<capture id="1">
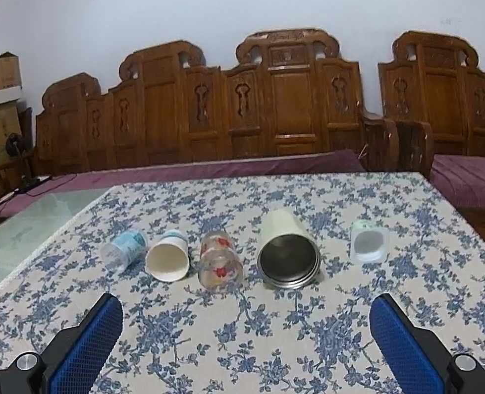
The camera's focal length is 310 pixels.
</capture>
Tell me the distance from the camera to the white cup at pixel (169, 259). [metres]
around 0.476 m
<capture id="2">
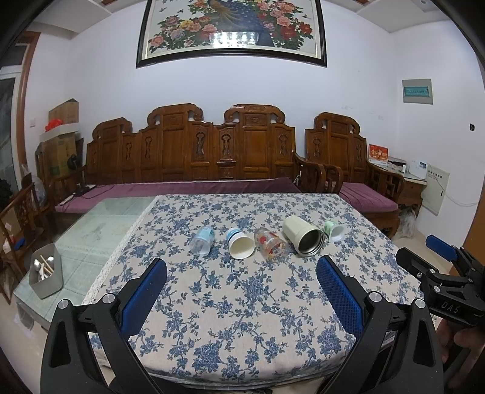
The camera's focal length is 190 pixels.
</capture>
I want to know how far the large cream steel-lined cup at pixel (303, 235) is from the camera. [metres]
around 0.470 m
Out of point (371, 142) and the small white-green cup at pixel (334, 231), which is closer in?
the small white-green cup at pixel (334, 231)
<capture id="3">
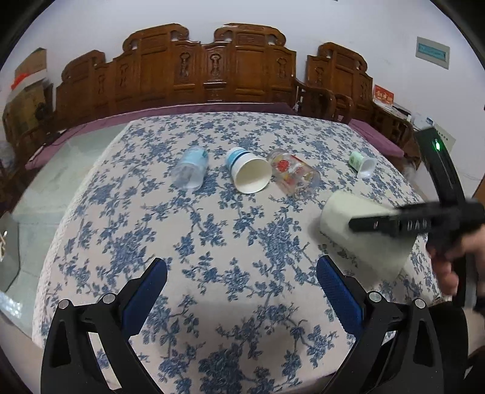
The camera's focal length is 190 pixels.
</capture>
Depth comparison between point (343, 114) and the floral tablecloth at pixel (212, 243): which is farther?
point (343, 114)
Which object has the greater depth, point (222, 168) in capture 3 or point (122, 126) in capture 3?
point (122, 126) in capture 3
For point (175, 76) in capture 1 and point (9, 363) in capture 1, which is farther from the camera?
point (175, 76) in capture 1
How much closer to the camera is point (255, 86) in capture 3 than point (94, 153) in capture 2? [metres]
0.303 m
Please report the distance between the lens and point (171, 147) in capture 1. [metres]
around 1.623 m
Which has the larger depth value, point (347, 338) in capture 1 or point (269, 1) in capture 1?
point (269, 1) in capture 1
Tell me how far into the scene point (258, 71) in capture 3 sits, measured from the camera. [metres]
around 1.093 m
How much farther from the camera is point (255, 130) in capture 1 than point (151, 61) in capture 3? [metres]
0.587 m
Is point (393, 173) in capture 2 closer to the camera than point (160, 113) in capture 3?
no
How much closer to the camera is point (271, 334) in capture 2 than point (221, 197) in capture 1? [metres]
0.504 m
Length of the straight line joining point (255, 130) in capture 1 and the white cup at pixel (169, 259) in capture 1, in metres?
around 1.137 m
